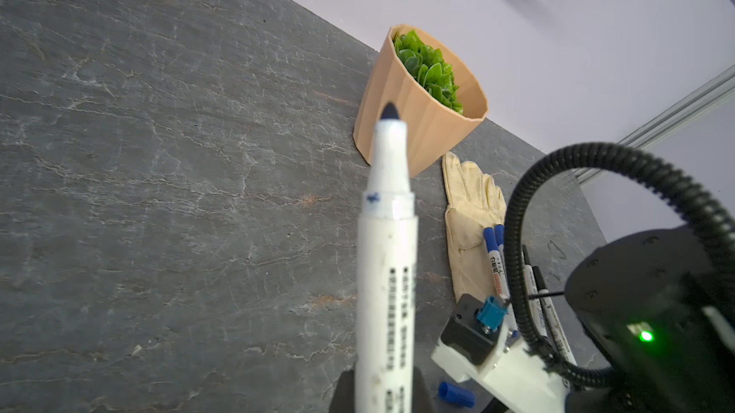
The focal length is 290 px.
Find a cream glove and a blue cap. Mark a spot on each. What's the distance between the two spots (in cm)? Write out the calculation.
Cream glove: pixel (475, 211), depth ≈ 42.9 cm
Blue cap: pixel (455, 394), depth ≈ 26.9 cm
Gap in the image plane ≈ 18.2 cm
Depth gap = 42.9 − 26.9 = 16.0 cm
Straight-line distance = √(gap in the image plane² + depth gap²) = √(18.2² + 16.0²) = 24.2 cm
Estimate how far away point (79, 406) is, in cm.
15.9
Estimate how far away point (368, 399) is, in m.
0.066
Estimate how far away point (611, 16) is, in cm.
51.7
